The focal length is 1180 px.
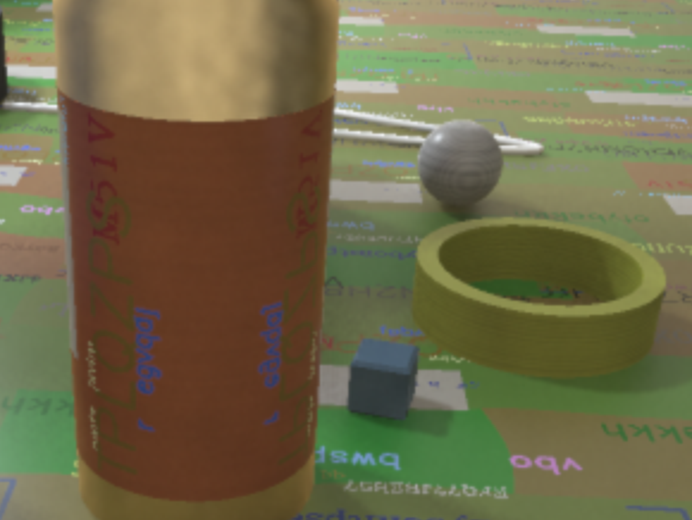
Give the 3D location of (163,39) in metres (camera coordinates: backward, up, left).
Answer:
(-0.258, 0.048, 0.040)

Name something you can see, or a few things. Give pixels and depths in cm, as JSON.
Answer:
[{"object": "bottle", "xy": [196, 177], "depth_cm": 27.0}, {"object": "ball", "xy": [459, 163], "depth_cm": 54.1}]

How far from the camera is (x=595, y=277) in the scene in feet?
1.56

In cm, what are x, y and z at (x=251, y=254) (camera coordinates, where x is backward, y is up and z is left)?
(-28.2, 0.1, 2.3)

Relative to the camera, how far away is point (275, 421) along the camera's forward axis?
12.04 inches

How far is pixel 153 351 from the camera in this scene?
28.8 cm

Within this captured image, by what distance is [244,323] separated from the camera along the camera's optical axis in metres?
0.29

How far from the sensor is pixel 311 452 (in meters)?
0.33

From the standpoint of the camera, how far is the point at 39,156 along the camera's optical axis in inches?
23.60

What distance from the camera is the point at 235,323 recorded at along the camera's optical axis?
0.942 feet

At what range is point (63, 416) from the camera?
369mm
